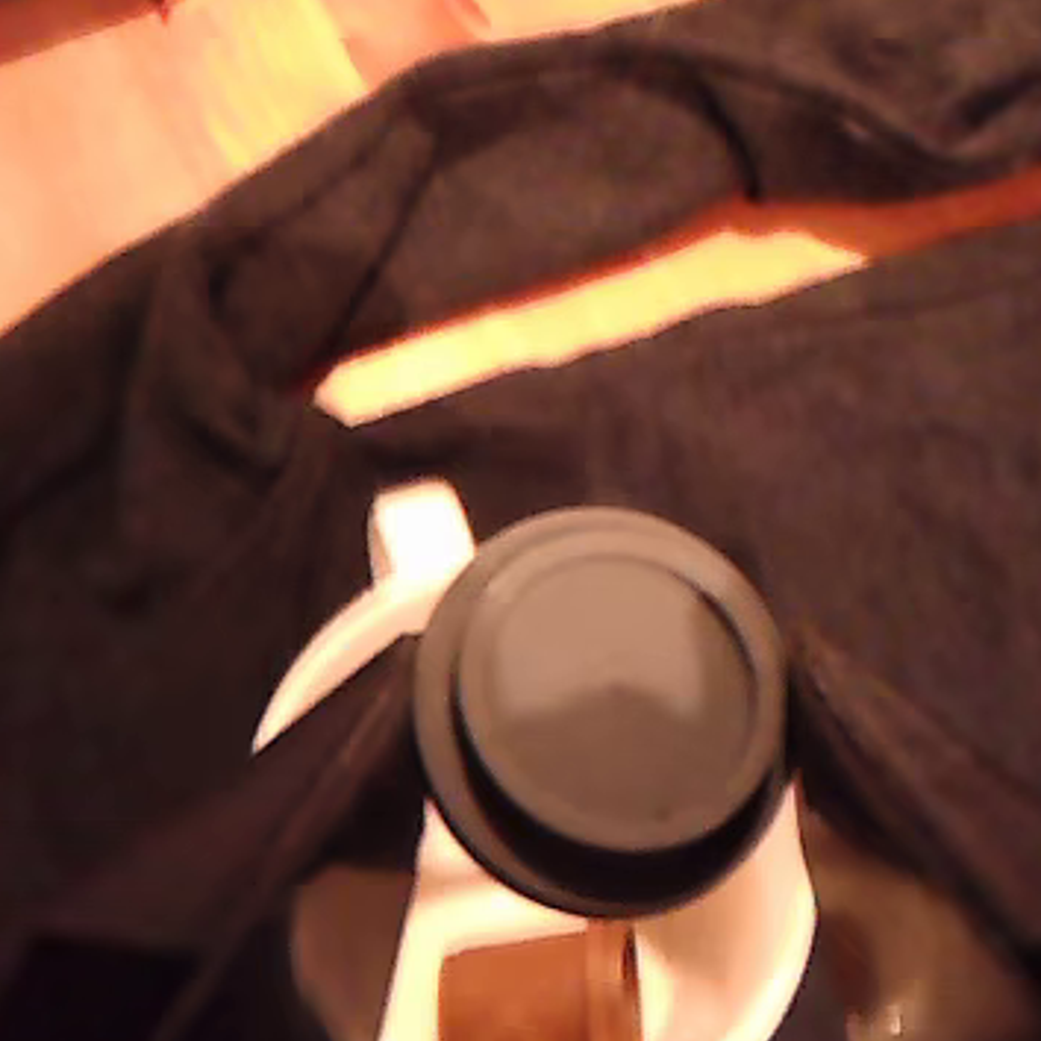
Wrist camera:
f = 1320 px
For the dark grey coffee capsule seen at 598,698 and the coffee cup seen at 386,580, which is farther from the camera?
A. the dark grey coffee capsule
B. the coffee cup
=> B
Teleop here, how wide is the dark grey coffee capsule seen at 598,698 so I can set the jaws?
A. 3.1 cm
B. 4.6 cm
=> A
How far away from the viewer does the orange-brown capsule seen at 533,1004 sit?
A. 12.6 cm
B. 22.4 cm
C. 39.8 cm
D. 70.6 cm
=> B
